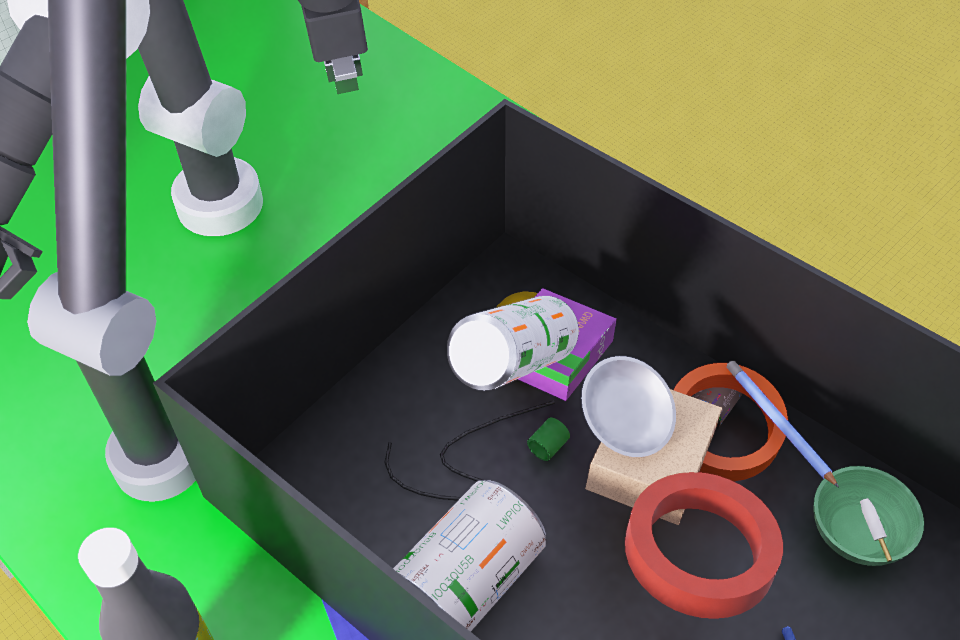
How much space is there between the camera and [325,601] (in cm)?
86.1

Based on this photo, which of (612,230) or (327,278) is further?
(612,230)

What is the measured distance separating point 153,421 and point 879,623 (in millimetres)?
588

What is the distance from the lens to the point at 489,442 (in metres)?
0.948

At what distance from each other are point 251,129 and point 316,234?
0.180 metres

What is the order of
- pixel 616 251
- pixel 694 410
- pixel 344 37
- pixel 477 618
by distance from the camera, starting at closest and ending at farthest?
pixel 477 618, pixel 694 410, pixel 344 37, pixel 616 251

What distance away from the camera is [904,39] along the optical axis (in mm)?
2542

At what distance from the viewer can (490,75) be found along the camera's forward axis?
2.485 m

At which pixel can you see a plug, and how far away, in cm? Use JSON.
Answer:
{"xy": [875, 526], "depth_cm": 84.3}

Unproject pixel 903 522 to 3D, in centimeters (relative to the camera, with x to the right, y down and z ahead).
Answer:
(34.1, 16.3, 87.9)

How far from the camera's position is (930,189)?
2.242m

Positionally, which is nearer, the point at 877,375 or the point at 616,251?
the point at 877,375

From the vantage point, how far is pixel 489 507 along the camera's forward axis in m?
0.827

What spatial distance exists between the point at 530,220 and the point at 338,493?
32.5 centimetres

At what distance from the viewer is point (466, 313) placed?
3.400 ft

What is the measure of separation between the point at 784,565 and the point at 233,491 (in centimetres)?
43.9

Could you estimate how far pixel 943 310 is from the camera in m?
2.048

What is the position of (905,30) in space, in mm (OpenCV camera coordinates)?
(1000, -680, 2562)
